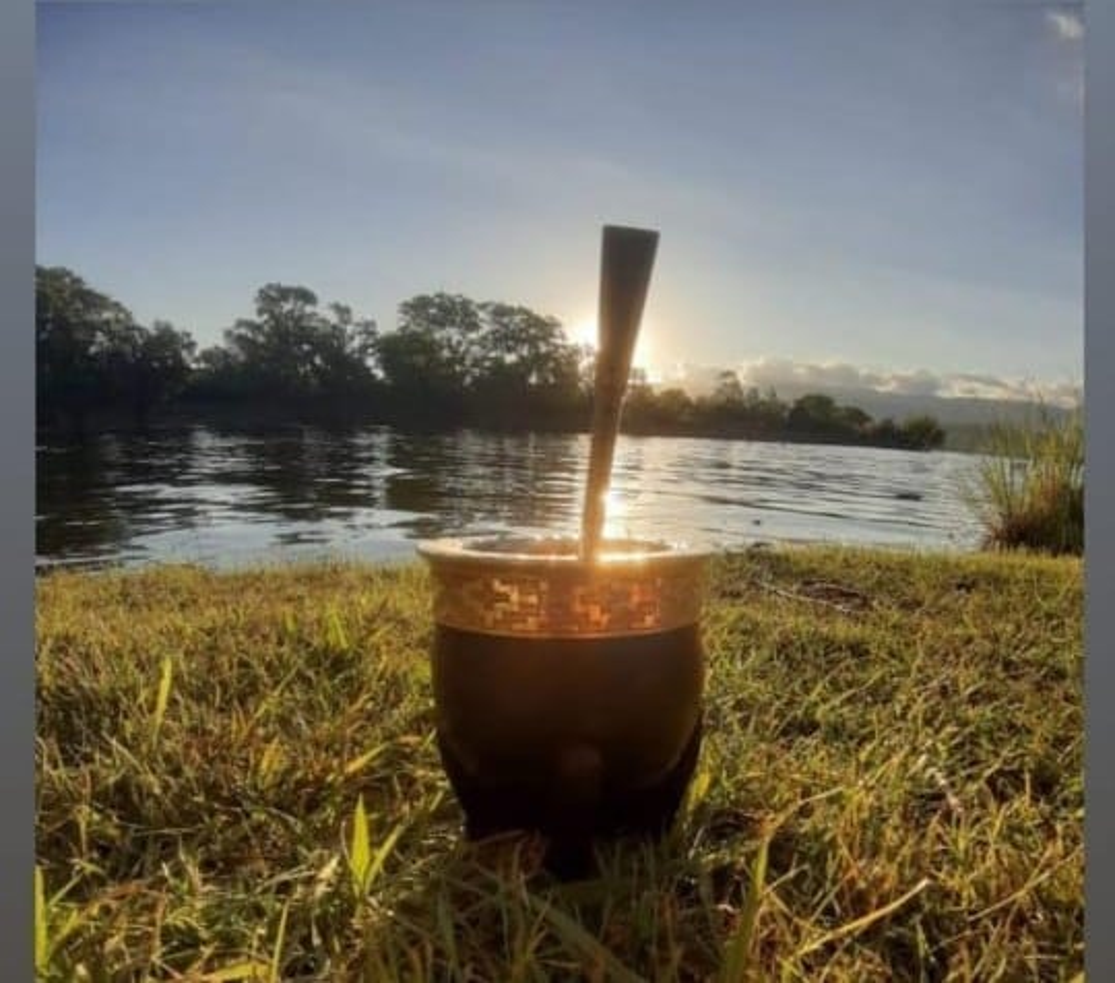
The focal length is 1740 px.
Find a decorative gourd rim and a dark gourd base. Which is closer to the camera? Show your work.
Decorative gourd rim: at (558, 552), depth ≈ 57.9 cm
Dark gourd base: at (568, 734), depth ≈ 52.1 cm
Depths: 52.1 < 57.9
Closer to the camera: dark gourd base
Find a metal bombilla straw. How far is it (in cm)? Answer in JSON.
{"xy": [614, 362], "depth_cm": 53.7}
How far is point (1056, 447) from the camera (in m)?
0.699
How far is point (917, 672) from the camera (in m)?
0.704
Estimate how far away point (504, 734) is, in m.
0.527
